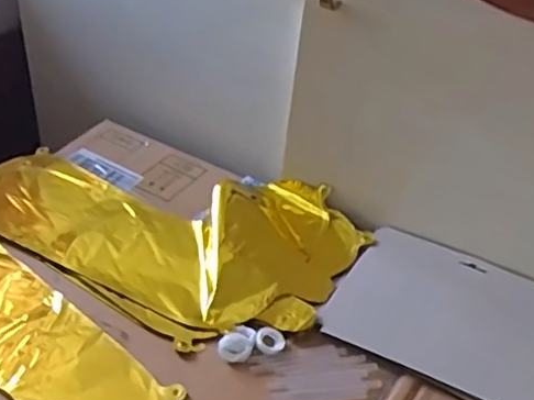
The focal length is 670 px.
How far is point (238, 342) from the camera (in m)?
0.580
